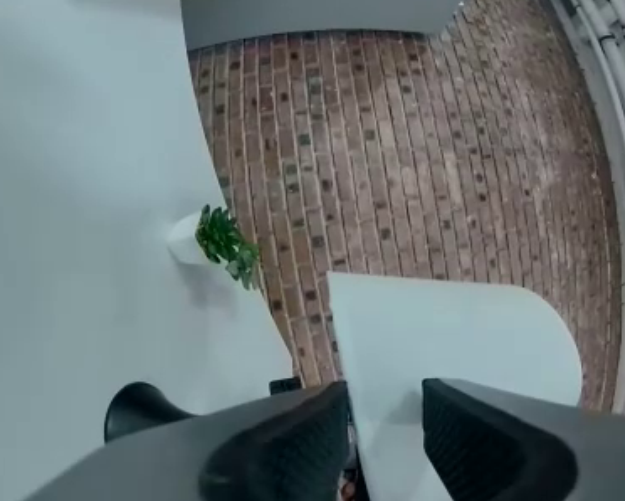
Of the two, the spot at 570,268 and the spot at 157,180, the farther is the spot at 570,268.
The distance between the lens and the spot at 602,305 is 31 in.
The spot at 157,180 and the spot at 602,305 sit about 73 in from each other.
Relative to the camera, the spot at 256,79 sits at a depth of 36 in.
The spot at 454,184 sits 34 in from the camera.
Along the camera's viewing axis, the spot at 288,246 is 35 in out.
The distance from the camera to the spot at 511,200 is 33 in.
